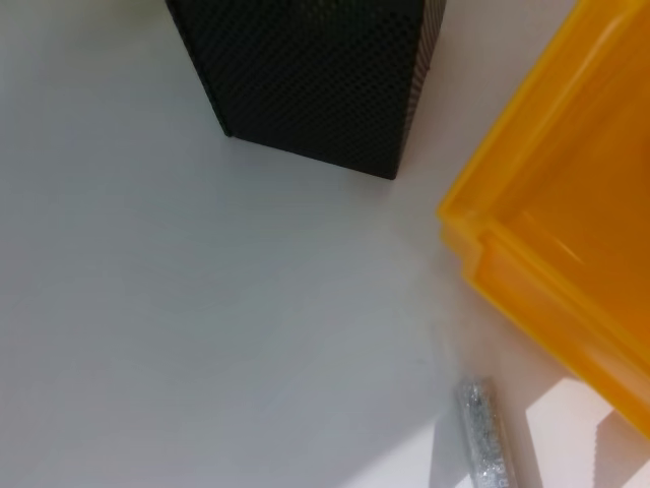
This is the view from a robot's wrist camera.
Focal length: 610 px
sensor-to-point column 214, row 48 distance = 18.5 cm
sensor-to-point column 482, row 349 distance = 22.1 cm
sensor-to-point column 252, row 243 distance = 23.5 cm
sensor-to-point column 181, row 467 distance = 21.3 cm
sensor-to-point column 251, row 72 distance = 19.3 cm
sensor-to-point column 425, row 39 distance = 17.6 cm
straight-line distance point column 252, row 243 to point column 325, row 58 = 8.6 cm
point column 214, row 48–point column 482, row 349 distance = 13.6 cm
